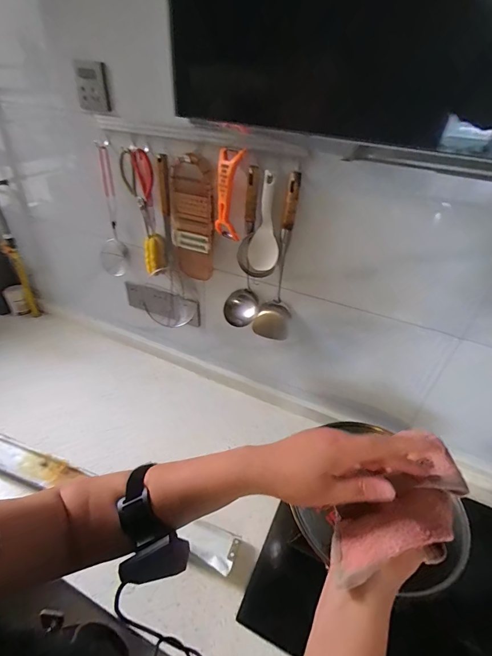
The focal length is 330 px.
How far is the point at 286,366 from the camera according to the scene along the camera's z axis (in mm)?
953

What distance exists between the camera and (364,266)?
70.0 centimetres

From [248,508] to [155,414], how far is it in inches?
17.44

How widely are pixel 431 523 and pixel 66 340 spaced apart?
1152mm

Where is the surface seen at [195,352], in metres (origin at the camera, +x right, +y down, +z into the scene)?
(-0.156, 0.075, 1.030)

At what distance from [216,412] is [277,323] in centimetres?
39.9

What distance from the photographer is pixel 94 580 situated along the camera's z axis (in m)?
0.635

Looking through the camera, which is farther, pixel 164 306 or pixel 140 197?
pixel 164 306

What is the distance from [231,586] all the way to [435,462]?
506 mm

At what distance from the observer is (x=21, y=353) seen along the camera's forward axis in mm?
1140

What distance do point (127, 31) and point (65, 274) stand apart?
2.346 ft

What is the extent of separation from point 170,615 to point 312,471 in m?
0.518

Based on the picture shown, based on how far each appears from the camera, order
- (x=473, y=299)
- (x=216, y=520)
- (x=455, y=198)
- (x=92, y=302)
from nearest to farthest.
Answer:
(x=455, y=198) < (x=473, y=299) < (x=216, y=520) < (x=92, y=302)

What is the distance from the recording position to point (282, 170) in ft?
2.070

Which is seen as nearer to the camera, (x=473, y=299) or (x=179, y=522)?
(x=179, y=522)

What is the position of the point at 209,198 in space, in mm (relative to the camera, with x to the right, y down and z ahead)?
(-79, -281, 721)

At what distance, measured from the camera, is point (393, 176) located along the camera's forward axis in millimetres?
574

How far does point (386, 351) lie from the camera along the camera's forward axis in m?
0.795

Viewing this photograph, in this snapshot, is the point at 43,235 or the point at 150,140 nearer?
the point at 150,140

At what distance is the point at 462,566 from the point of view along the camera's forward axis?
53.6cm

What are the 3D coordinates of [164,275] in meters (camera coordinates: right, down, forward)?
(-0.220, -0.141, 0.892)

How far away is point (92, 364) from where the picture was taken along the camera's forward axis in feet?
3.609

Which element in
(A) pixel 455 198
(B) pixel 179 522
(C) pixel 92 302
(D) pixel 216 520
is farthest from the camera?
(C) pixel 92 302
